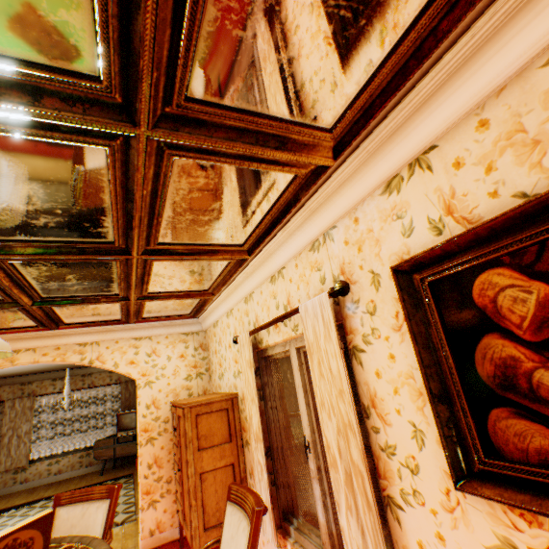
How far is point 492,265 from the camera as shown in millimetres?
1177

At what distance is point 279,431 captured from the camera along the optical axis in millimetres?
3275

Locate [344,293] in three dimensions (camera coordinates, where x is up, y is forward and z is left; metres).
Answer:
(-0.11, 1.86, -0.42)

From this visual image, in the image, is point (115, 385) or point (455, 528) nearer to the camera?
point (455, 528)

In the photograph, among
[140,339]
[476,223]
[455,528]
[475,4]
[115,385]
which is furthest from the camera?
[115,385]

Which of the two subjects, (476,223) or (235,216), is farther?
(235,216)

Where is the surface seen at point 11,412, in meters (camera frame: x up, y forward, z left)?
(-4.17, 9.48, 7.95)

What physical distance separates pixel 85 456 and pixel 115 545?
6.51 m

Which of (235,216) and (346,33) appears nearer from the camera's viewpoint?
(346,33)

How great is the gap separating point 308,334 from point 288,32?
1.72m

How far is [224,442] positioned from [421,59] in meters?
4.12

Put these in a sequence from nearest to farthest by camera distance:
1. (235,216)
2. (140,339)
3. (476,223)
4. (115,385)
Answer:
(476,223) < (235,216) < (140,339) < (115,385)

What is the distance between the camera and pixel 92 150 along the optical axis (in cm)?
141

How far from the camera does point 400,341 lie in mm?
1618

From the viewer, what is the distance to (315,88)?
127 cm

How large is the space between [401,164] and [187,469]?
385cm

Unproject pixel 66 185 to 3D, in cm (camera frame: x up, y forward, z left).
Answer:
(47, 161, 109)

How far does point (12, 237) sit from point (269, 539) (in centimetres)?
327

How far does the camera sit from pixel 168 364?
527 cm

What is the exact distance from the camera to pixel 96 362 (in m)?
4.87

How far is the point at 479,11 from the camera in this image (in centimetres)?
108

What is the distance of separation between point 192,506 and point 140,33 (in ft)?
13.7

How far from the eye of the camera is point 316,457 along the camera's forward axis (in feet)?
8.28
